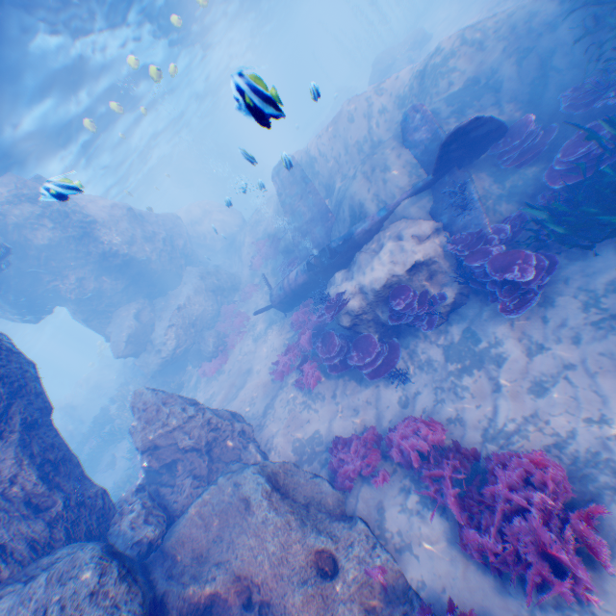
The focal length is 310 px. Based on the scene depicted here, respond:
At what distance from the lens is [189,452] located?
9398mm

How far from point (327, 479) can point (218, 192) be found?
2085 inches

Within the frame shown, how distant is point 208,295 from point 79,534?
47.7 ft

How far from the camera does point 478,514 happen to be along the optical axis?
5246 millimetres

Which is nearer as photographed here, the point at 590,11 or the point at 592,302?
the point at 592,302

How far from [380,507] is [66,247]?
18.0 meters

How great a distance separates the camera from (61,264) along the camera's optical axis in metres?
16.1

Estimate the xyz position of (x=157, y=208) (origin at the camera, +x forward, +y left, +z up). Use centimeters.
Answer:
(7356, 3598, 2379)

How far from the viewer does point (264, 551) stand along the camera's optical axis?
235 inches

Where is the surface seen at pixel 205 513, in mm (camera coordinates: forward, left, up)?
(7363, 2451, -4913)

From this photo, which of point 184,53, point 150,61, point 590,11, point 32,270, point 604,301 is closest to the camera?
point 604,301

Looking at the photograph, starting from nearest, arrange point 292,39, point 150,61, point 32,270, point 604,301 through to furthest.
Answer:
point 604,301, point 32,270, point 150,61, point 292,39

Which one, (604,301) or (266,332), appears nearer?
(604,301)

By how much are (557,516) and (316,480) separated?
187 inches

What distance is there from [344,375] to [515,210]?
6.93m

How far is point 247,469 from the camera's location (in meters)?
7.46

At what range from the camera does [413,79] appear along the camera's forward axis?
11.8 m

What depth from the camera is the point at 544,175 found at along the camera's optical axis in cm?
769

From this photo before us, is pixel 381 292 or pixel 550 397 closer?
pixel 550 397

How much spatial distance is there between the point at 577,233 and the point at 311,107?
86.3 metres

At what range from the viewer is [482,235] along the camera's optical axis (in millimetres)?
8281

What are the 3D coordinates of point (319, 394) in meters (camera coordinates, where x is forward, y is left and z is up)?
(10.57, -0.38, -2.96)

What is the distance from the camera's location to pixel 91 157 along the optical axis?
21.4 m
